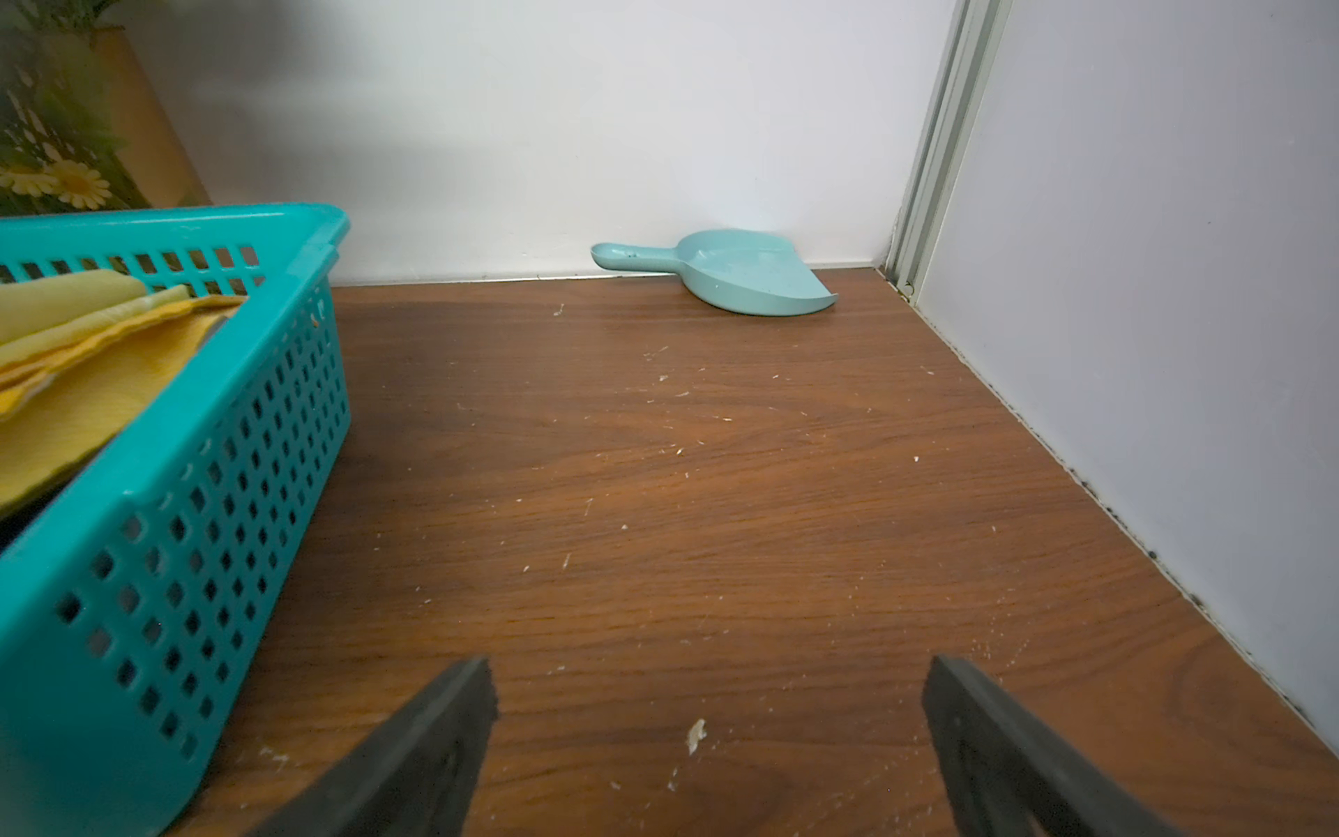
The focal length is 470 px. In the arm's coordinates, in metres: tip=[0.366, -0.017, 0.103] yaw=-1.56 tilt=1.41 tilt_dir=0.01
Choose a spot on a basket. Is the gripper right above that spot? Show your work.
Basket: pixel (141, 577)
Going straight down, the gripper lands: below the picture
Error right in the picture ≈ -0.141 m
Error up in the picture ≈ 0.029 m
Picture right, in the arm's axes = (cos(yaw), sin(yaw)) = (cos(-1.56), sin(-1.56)) = (0.011, -1.000)
Picture up, in the arm's axes = (-sin(yaw), cos(yaw)) = (1.000, 0.011)
Move = error right × picture right + error up × picture up = -0.141 × (0.011, -1.000) + 0.029 × (1.000, 0.011) = (0.027, 0.141) m
Goal = tip + move = (0.366, -0.017) + (0.027, 0.141) = (0.393, 0.124) m
Distance to move = √(0.027² + 0.141²) = 0.144 m
Lined up (within 0.02 m)? 0.144 ≥ 0.02, so no
